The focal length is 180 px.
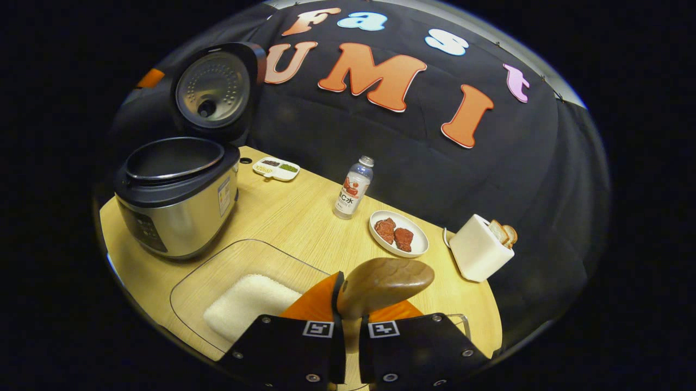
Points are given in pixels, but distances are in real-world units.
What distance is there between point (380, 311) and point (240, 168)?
0.643m

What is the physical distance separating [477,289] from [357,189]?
0.506 m

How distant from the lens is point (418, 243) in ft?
1.575

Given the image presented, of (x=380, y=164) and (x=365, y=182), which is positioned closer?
(x=365, y=182)

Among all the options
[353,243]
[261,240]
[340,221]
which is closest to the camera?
[261,240]

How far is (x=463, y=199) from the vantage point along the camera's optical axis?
65.4 centimetres

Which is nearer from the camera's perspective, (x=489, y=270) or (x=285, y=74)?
(x=489, y=270)

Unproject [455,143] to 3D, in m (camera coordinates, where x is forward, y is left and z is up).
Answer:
(0.562, -0.422, 0.252)

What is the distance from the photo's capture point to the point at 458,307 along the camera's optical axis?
0.923 feet

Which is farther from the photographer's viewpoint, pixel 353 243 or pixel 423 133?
pixel 423 133

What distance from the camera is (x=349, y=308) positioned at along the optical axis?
0.254ft

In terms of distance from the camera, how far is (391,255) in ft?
1.358

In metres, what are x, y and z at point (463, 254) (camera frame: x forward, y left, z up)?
(0.430, -0.355, -0.195)

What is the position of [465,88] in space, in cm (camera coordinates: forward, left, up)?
(43.5, -46.2, 49.9)

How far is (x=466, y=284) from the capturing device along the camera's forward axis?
1.196 ft

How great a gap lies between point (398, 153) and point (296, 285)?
0.607 metres

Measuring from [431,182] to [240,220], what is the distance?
2.237ft

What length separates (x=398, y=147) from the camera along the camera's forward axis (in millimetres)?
629

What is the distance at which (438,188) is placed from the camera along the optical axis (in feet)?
2.181

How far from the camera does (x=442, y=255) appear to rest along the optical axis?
18.75 inches

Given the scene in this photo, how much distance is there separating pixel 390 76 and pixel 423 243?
680 millimetres

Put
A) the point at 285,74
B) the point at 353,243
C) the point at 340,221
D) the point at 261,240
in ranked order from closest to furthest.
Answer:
the point at 261,240 < the point at 353,243 < the point at 340,221 < the point at 285,74

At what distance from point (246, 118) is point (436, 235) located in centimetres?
69.1
